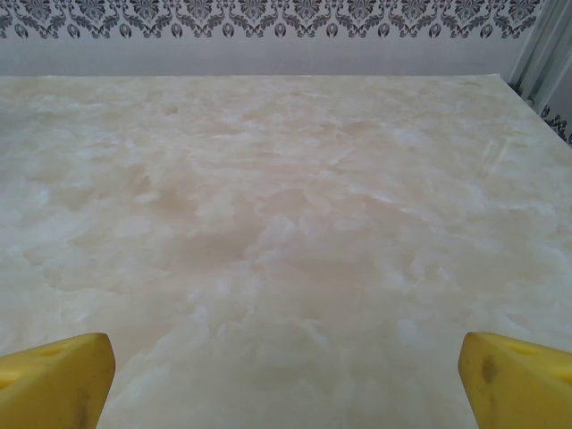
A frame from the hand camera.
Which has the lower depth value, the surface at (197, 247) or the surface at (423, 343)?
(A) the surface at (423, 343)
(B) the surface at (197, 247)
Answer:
A
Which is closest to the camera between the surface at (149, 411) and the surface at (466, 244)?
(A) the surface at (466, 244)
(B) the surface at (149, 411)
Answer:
B
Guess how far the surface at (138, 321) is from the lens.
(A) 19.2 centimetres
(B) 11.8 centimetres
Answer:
A
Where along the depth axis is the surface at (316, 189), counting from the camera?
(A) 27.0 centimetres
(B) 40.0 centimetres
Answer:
A
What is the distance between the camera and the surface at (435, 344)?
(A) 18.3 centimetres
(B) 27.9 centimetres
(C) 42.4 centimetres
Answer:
A
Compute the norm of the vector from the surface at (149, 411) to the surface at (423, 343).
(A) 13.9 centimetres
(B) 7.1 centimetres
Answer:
A
